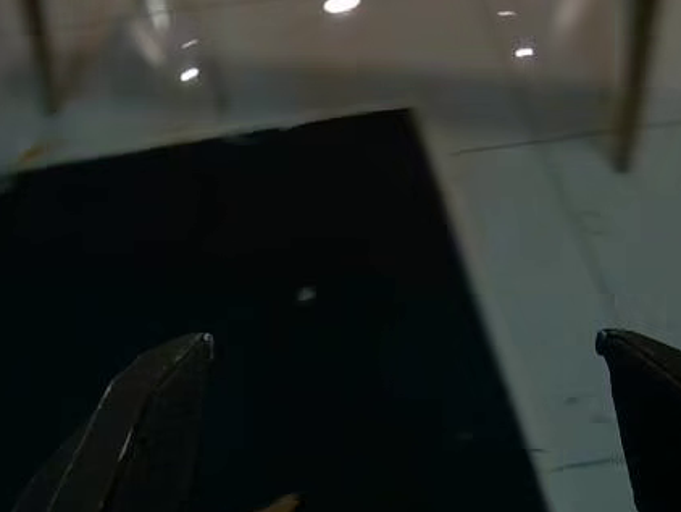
pixel (639, 293) vs pixel (289, 509), which is further away Pixel (639, 293) sits farther back.
pixel (567, 244) vs pixel (488, 433), which is further away Pixel (567, 244) sits farther back.
pixel (568, 440) vs pixel (460, 233), which is further away Pixel (460, 233) sits farther back.
How far off is pixel (446, 314) from whoever took this picture? A rough figure will do. The depth is 972 mm.
